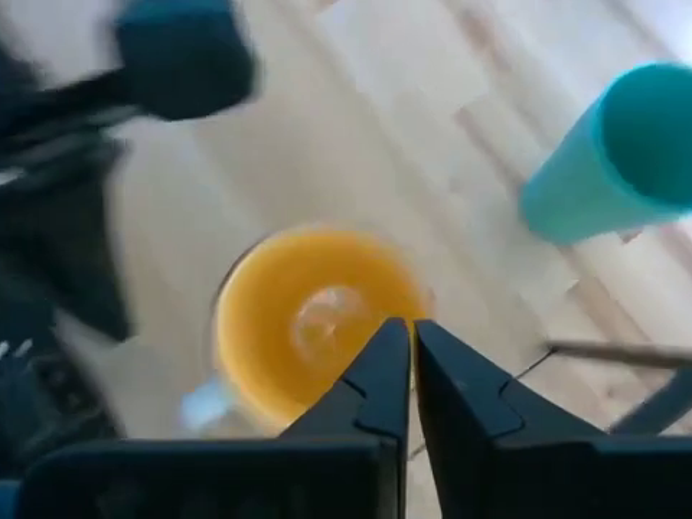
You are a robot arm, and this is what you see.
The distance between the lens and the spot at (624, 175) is 0.289 meters.
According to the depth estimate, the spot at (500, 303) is 0.337 meters from the camera.
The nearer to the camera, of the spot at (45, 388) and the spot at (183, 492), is the spot at (183, 492).
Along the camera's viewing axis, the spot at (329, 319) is 0.192 meters out.
